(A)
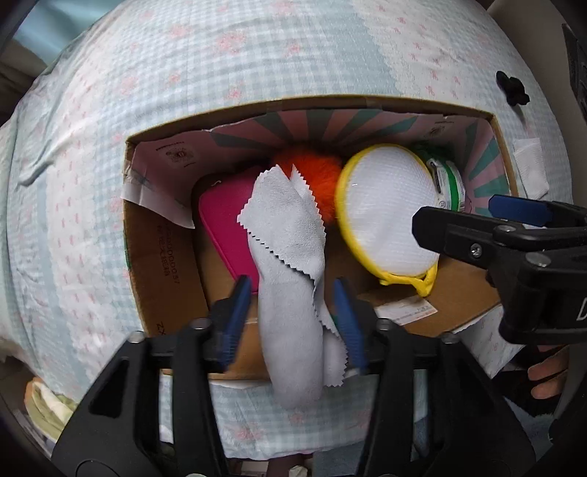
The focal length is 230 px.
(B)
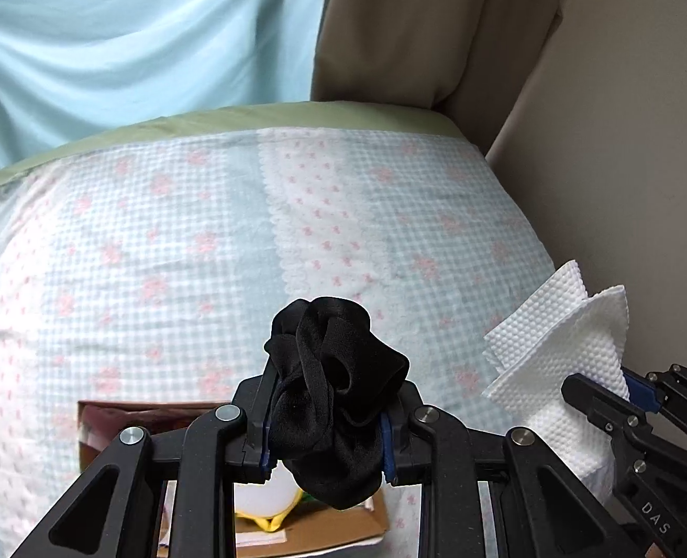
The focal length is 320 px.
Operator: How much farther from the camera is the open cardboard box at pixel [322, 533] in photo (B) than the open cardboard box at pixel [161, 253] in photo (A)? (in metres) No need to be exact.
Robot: 0.10
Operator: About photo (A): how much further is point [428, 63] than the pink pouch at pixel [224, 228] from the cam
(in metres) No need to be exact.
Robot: 0.05
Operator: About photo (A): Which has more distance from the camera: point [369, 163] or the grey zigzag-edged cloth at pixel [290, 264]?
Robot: point [369, 163]
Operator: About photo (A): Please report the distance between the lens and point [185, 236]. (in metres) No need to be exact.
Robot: 0.20
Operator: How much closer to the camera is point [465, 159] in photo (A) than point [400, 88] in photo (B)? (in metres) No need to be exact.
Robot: 0.53
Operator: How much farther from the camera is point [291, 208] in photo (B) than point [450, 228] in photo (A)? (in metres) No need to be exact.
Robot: 0.51
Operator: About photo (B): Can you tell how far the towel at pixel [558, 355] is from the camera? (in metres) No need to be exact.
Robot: 0.14
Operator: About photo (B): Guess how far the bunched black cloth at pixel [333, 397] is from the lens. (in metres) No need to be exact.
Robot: 0.08
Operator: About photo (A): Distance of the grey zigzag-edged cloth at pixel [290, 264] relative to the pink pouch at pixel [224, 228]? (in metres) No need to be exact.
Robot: 0.09
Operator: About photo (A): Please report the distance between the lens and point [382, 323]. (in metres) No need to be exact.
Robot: 0.08
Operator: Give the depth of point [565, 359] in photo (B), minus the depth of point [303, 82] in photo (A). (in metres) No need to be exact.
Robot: -0.09
